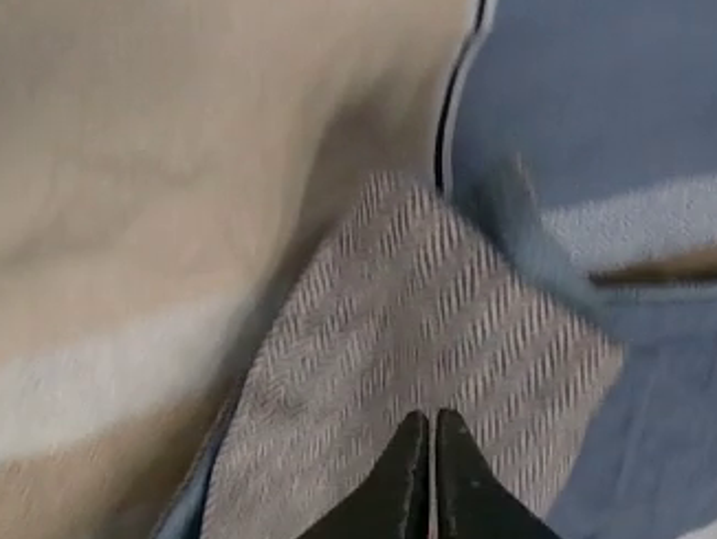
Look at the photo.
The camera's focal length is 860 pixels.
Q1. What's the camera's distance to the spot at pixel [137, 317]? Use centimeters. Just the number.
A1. 19.5

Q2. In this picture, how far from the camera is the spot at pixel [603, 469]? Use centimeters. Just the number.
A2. 29.6

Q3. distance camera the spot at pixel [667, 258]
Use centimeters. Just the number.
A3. 27.2

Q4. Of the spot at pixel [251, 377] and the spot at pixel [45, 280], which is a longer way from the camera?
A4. spot at pixel [251, 377]

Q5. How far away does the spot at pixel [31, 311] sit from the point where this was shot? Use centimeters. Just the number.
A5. 18.4

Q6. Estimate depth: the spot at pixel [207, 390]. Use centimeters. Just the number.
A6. 21.2

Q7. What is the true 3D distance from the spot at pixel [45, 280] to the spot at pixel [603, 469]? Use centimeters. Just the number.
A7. 20.2

